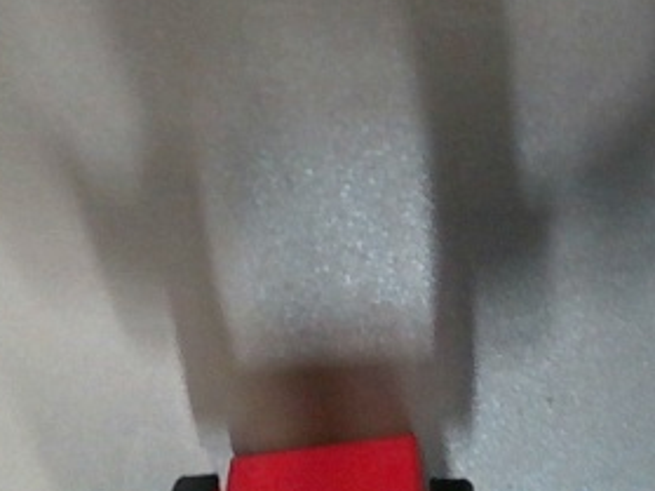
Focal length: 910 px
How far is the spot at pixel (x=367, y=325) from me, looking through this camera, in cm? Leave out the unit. 15.9
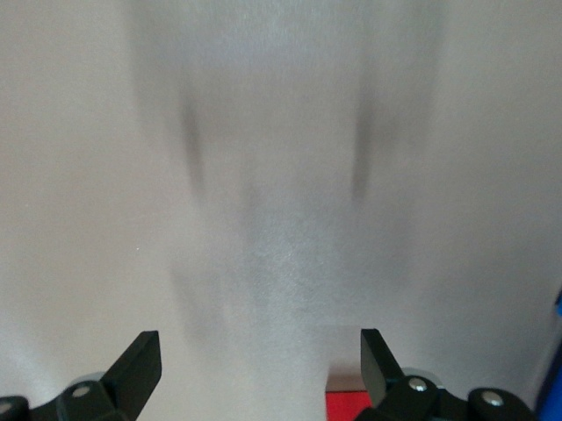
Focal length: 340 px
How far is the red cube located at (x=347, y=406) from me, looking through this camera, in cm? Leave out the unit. 25.5
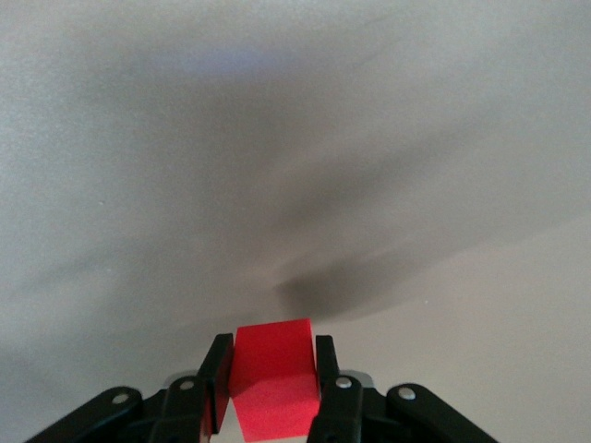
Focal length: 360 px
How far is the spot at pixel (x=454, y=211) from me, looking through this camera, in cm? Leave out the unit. 17.2
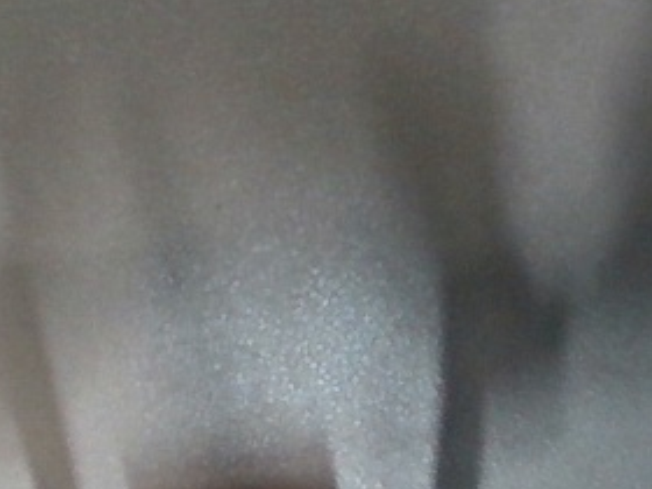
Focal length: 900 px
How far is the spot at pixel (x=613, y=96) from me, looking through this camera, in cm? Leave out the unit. 12.6
